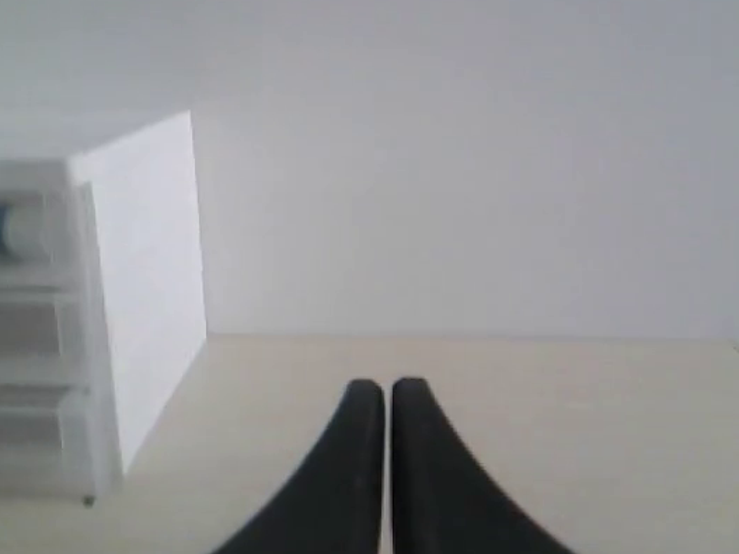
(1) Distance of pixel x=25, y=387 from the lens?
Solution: 46.2 centimeters
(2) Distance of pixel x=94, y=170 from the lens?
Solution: 43.7 centimeters
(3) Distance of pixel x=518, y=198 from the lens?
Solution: 64.4 centimeters
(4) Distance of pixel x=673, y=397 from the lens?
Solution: 58.1 centimeters
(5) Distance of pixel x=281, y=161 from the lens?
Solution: 64.2 centimeters
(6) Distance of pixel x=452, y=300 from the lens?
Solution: 68.3 centimeters
